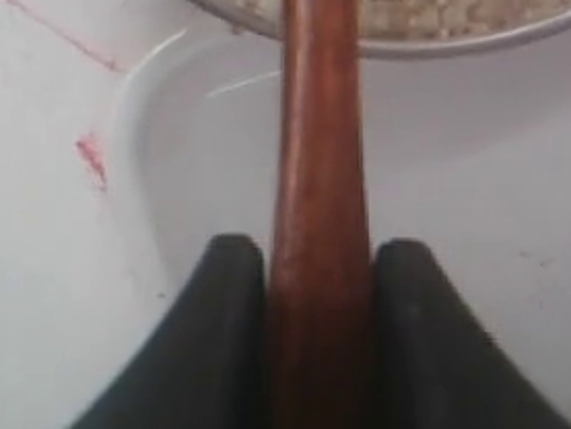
Q1. Need to know if the point at 569,368 is further from the camera than the point at 178,394. Write 1 for yes and 0 for no.
A1. 1

Q2. Estimate depth: the point at 433,38. A rough figure will do.
A2. Approximately 7 inches.

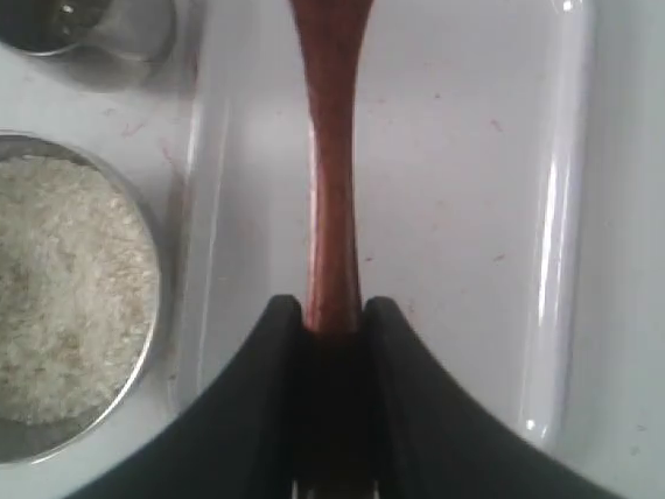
Q3. Need to know if the point at 99,102 is further from the camera than the spoon @ 333,191. Write 1 for yes and 0 for no.
A3. 1

Q4. Estimate depth: the point at 573,328. A rough figure will do.
A4. Approximately 12 inches.

